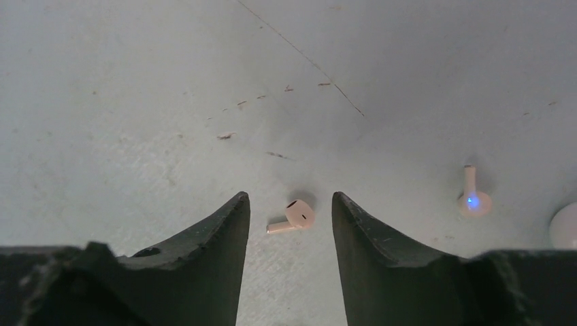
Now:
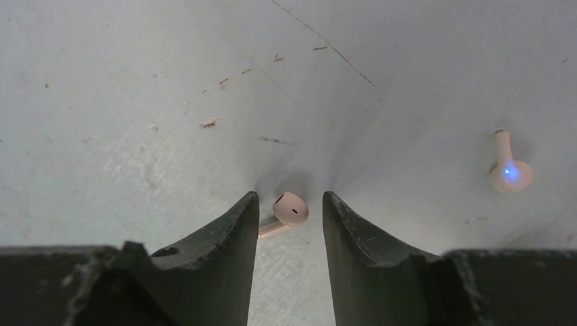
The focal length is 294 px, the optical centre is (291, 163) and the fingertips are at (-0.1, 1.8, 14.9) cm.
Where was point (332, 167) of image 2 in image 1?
[325, 182]
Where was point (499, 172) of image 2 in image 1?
[464, 200]
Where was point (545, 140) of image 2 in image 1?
[505, 177]
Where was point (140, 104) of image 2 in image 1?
[170, 115]
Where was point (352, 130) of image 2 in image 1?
[344, 153]
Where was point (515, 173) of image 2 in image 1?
[476, 202]
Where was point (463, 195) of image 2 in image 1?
[433, 216]
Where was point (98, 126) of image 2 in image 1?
[132, 129]
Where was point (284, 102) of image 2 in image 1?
[290, 124]
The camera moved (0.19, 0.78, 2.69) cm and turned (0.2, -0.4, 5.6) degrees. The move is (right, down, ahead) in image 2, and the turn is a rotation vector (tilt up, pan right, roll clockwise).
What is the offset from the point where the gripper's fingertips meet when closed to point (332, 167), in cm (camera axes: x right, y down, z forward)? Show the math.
Same point in image 1: (325, 182)
Lens distortion: small
Corrected for the turn = (325, 182) rotated by (-0.2, 0.4, -5.6) degrees = (329, 180)
Disparity in y = 180 − 167 = 13 px
Pixels from centre = 180 − 163 = 17 px
Depth = (focal length × move down − pixels from centre × move ahead) ÷ disparity = (294 × 0.78 − 17 × 2.69) ÷ 13 = (229.32 − 45.73) ÷ 13 = 183.59 ÷ 13 = 14.1 cm
Right of the camera = (x − centre x) × depth ÷ focal length = (332 − 291) × 14.1 ÷ 294 = 2.0 cm
Down from the camera = (y − centre y) × depth ÷ focal length = (167 − 163) × 14.1 ÷ 294 = 0.2 cm
Offset = (right, down, depth) − fingertips = (2.0, 0.2, 14.1) − (-0.1, 1.8, 14.9) = (2.1, -1.6, -0.8) cm
Is that point where the fingertips would close? maybe
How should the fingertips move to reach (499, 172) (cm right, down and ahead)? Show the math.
Same point in image 1: (464, 200)
Lens distortion: small
Corrected for the turn = (464, 200) rotated by (-0.2, 0.4, -5.6) degrees = (470, 184)
Disparity in x = 470 − 499 = -29 px
Pixels from centre = 470 − 291 = 179 px
Depth = (focal length × move right − pixels from centre × move ahead) ÷ disparity = (294 × 0.19 − 179 × 2.69) ÷ (-29) = (55.86 − 481.51) ÷ (-29) = -425.65 ÷ (-29) = 14.7 cm
Right of the camera = (x − centre x) × depth ÷ focal length = (499 − 291) × 14.7 ÷ 294 = 10.4 cm
Down from the camera = (y − centre y) × depth ÷ focal length = (172 − 163) × 14.7 ÷ 294 = 0.4 cm
Offset = (right, down, depth) − fingertips = (10.4, 0.4, 14.7) − (-0.1, 1.8, 14.9) = (10.5, -1.4, -0.2) cm
Is that point where the fingertips would close? no
